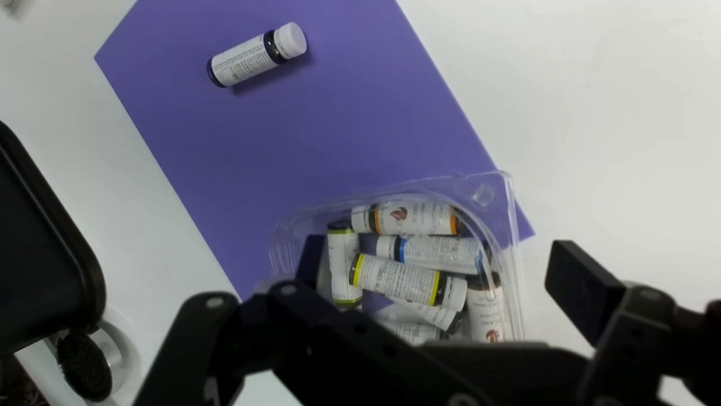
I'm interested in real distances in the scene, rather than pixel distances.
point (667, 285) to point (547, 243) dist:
7.4 centimetres
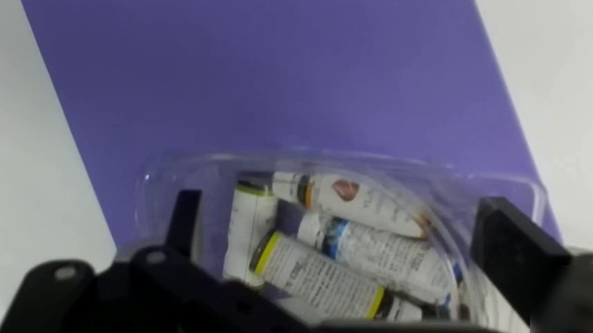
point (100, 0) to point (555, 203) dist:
27.1 centimetres
